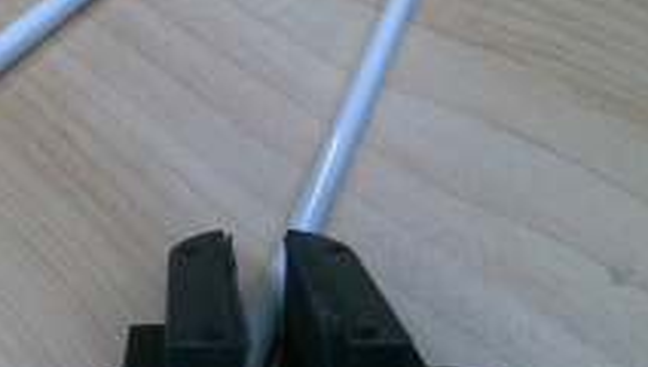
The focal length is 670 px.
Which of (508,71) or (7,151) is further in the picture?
(508,71)

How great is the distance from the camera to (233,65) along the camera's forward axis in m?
0.132

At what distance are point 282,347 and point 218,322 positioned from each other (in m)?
0.020

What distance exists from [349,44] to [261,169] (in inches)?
1.30

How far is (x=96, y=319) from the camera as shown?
0.106 metres

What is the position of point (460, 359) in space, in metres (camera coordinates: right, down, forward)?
(0.022, 0.029, 0.114)

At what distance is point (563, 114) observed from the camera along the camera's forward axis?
0.137 metres

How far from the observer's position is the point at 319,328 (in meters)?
0.078

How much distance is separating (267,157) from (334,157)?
12mm

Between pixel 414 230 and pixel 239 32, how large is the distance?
52mm

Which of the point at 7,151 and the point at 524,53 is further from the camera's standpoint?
the point at 524,53

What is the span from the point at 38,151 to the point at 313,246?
0.194 feet

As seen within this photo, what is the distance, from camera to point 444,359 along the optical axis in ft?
0.372

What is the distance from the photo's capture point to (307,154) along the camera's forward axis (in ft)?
0.412

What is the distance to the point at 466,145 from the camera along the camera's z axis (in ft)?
0.431

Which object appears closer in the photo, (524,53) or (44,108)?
(44,108)

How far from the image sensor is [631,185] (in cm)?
13.3

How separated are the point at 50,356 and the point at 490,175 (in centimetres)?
8.5

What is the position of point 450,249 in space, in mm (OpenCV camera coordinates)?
(22, 12, 122)

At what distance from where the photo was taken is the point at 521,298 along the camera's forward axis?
0.394ft

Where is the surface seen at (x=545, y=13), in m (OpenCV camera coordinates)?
(0.043, -0.034, 0.147)
